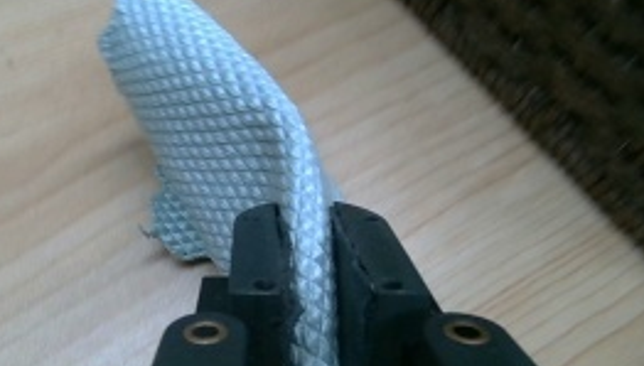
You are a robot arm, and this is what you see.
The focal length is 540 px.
Prompt: Could you check if the pale blue cloth @ [222, 119] is closer to the camera than 80 mm? Answer in JSON.
Response: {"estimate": false}

Prompt: How far is the surface at [94, 97] from the pale blue cloth @ [222, 119]? (Unit: millimetres) Roughly is fine. Answer in JSON.
Response: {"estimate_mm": 77}

Prompt: Does the surface at [369, 224] or the surface at [94, 97] sit farther from the camera? Answer in JSON.
Response: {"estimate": "surface at [94, 97]"}

Prompt: I'd like the distance from the camera to the surface at [640, 202]. (Unit: millimetres) Roughly is fine. Answer in JSON.
Response: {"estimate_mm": 153}

Prompt: How far is the surface at [404, 187] from where the picture was taken? (Unit: millimetres) Roughly is fine. Answer in JSON.
Response: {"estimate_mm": 157}

